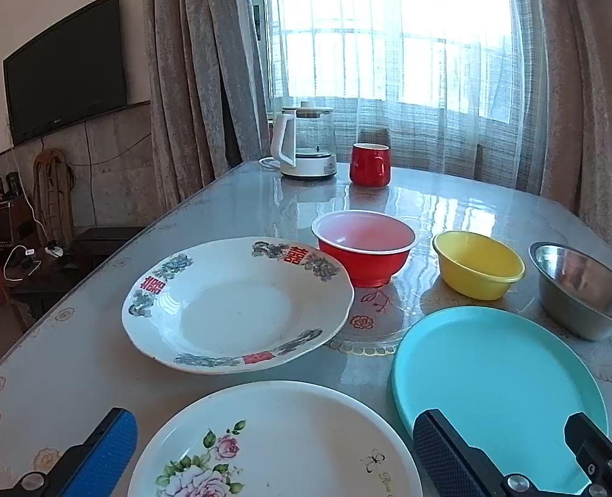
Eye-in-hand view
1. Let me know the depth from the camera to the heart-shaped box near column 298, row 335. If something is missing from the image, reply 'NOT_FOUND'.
NOT_FOUND
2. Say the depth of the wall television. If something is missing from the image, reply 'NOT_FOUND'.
roughly 115.7 cm
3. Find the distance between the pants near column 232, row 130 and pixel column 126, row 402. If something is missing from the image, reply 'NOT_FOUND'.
NOT_FOUND
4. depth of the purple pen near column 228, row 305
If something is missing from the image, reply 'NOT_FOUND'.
NOT_FOUND
